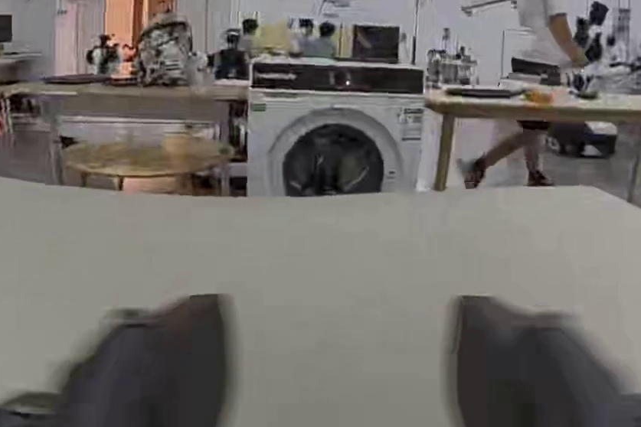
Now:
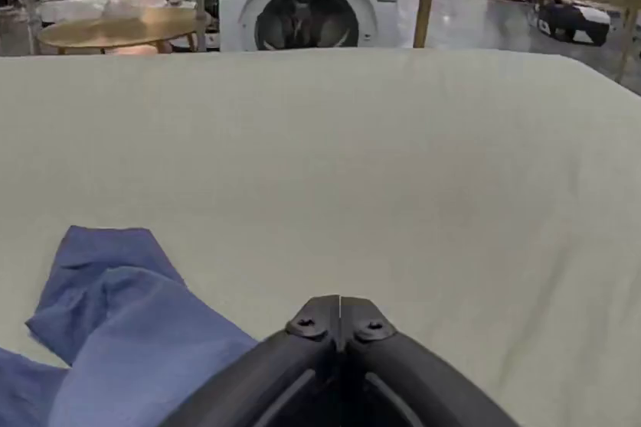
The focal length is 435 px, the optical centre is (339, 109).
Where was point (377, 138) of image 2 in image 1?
[433, 293]
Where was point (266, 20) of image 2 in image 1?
[291, 157]
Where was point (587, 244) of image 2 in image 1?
[637, 376]
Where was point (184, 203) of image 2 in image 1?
[262, 367]
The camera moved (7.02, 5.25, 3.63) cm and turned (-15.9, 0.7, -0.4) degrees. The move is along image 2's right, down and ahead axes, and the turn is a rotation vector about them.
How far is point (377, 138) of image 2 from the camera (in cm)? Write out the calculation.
Same point in image 1: (433, 293)
Lens distortion: too large to triangulate
Depth by eye ≈ 56.7 cm
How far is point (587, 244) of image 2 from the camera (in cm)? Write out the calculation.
Same point in image 1: (637, 376)
Lens distortion: too large to triangulate
Depth by eye ≈ 37.2 cm
